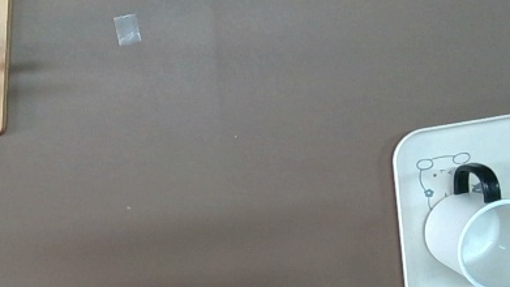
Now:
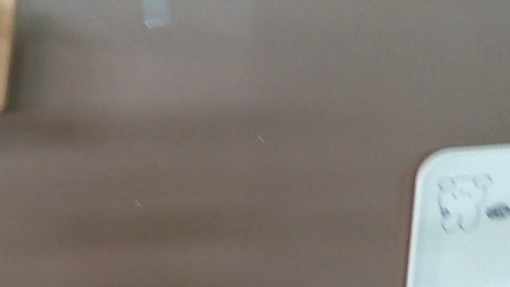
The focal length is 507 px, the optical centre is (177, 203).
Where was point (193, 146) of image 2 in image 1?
[173, 150]
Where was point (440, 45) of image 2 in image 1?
[392, 33]
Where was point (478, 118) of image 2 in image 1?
[443, 97]
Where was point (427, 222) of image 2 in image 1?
[412, 204]
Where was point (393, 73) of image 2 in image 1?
[351, 64]
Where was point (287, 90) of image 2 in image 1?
[254, 90]
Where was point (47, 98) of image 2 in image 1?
[40, 118]
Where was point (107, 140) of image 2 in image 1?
[95, 151]
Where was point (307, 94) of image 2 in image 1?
[272, 92]
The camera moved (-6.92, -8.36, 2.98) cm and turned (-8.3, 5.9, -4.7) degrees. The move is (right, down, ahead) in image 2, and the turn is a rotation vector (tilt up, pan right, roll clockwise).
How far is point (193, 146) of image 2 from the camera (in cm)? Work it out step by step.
In image 1: (173, 150)
Lens distortion: small
Corrected for the turn = (173, 150) rotated by (8.3, -5.9, 4.7) degrees = (127, 71)
Disparity in y = 71 - 146 = -75 px
Pixels from centre = 71 - 203 = -132 px
Depth = (focal length × move down - pixels from centre × move ahead) / disparity = (507 × (-8.36) - (-132) × 2.98) / (-75) = (-4238.52 - (-393.36)) / (-75) = -3845.16 / (-75) = 51.3 cm
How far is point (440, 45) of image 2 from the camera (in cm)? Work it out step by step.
In image 1: (392, 33)
Lens distortion: small
Corrected for the turn = (392, 33) rotated by (8.3, -5.9, 4.7) degrees = (359, -28)
Disparity in x = 359 - 440 = -81 px
Pixels from centre = 359 - 177 = 182 px
Depth = (focal length × move right - pixels from centre × move ahead) / disparity = (507 × (-6.92) - 182 × 2.98) / (-81) = (-3508.44 - 542.36) / (-81) = -4050.8 / (-81) = 50.0 cm
